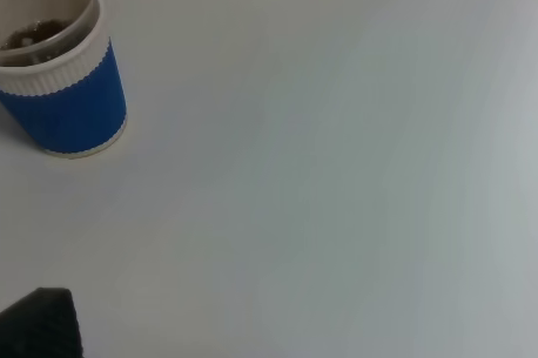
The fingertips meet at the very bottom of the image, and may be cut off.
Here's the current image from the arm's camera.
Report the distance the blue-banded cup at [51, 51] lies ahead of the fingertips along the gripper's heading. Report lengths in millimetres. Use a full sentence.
Ignoring sideways offset, the blue-banded cup at [51, 51] is ahead of the fingertips along the approach axis by 243 millimeters.
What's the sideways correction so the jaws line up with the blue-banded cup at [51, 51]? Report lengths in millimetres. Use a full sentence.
Taken left-right from the claw, the blue-banded cup at [51, 51] is located 153 millimeters left.
